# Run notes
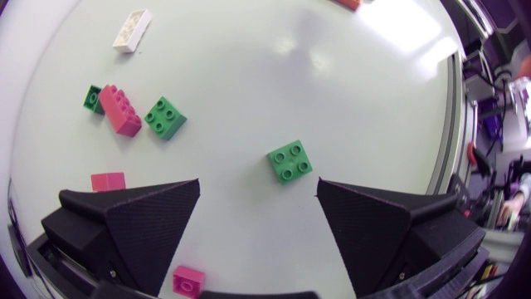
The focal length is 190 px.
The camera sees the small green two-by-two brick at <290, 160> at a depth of 16 cm.
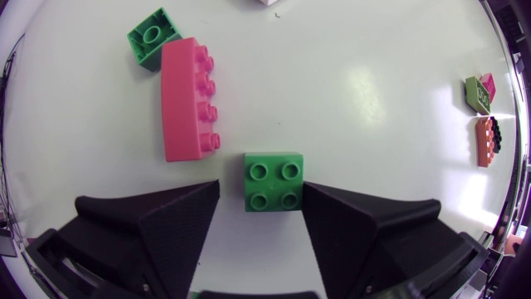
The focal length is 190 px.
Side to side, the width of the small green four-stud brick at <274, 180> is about 3 cm.
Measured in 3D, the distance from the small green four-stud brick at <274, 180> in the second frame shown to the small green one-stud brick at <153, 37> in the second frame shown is 12 cm.
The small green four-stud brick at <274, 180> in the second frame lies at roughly 11 cm from the camera.
